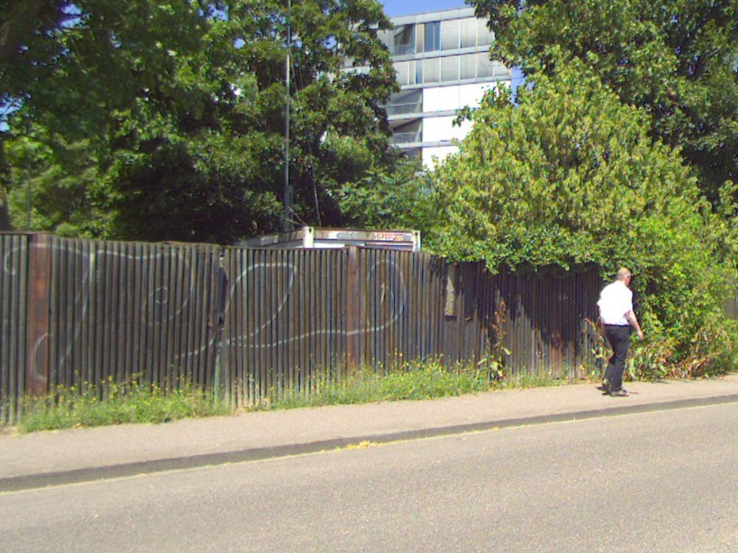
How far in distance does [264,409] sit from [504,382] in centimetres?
405

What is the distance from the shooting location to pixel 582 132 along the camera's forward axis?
1708 cm

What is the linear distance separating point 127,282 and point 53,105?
717 cm

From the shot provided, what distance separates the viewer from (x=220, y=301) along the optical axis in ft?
33.4

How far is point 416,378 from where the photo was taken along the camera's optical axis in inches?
435

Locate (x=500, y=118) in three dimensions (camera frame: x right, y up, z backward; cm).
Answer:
(285, 326, -1669)

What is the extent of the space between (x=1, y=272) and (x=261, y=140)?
20740 millimetres

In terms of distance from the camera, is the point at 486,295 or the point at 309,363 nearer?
the point at 309,363

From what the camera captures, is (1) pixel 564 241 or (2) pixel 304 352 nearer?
(2) pixel 304 352

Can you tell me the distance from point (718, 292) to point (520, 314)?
425 centimetres

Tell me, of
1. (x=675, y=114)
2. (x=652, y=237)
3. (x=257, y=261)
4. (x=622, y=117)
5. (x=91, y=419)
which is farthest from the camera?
(x=675, y=114)

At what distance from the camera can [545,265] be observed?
12923 millimetres

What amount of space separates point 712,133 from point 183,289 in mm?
15312

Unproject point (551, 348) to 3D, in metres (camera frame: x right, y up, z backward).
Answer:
(3.12, -1.19, -13.18)

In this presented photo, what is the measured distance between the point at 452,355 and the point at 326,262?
2.48 meters

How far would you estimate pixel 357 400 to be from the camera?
1039 centimetres

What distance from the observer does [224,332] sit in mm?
10174

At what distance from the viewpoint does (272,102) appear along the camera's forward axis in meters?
28.9

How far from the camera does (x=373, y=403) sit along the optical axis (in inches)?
398

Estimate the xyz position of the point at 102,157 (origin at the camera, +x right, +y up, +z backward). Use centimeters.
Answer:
(-967, 421, -3008)

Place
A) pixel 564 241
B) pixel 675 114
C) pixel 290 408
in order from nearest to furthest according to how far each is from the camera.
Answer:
1. pixel 290 408
2. pixel 564 241
3. pixel 675 114

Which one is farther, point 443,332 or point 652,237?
point 652,237

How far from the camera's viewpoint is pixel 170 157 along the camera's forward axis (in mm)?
27715
